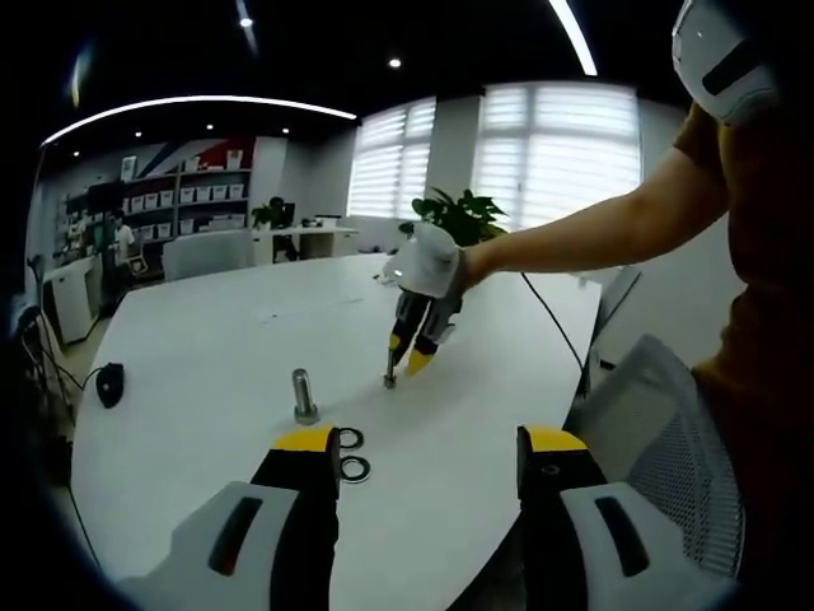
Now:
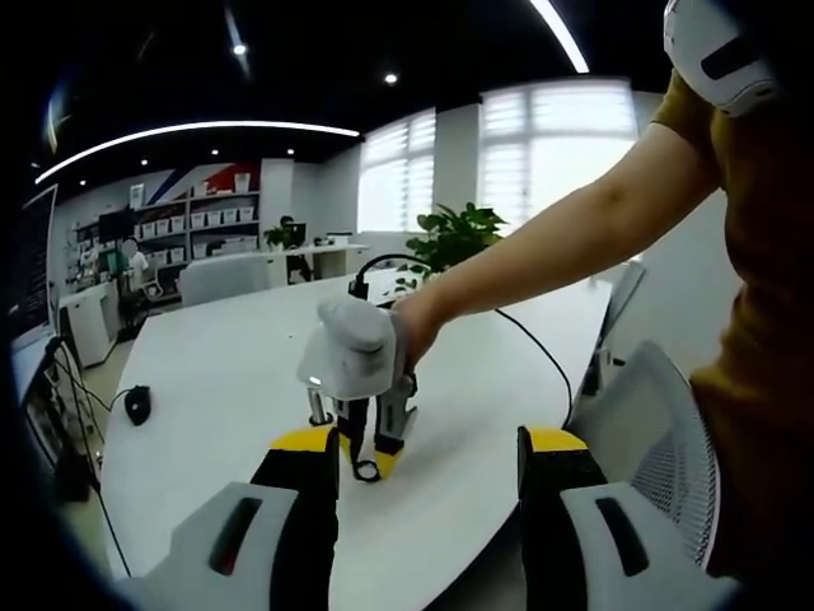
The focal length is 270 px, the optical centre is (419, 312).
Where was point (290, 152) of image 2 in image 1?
[285, 131]
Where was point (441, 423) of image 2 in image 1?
[438, 415]
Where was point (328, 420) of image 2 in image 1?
[314, 411]
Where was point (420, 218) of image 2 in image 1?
[415, 202]
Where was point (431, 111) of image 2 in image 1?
[432, 100]
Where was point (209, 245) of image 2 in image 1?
[196, 221]
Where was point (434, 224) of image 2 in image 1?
[429, 210]
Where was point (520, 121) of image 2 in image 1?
[522, 117]
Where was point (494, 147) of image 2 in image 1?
[492, 139]
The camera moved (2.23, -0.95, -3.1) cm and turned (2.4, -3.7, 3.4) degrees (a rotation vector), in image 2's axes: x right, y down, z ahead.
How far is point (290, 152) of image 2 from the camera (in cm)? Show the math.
Match in image 1: (285, 131)
Lens distortion: too large to triangulate
Depth by eye ≈ 375.9 cm
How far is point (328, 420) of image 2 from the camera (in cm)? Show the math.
Match in image 1: (314, 411)
Lens distortion: too large to triangulate
Depth by eye ≈ 32.9 cm
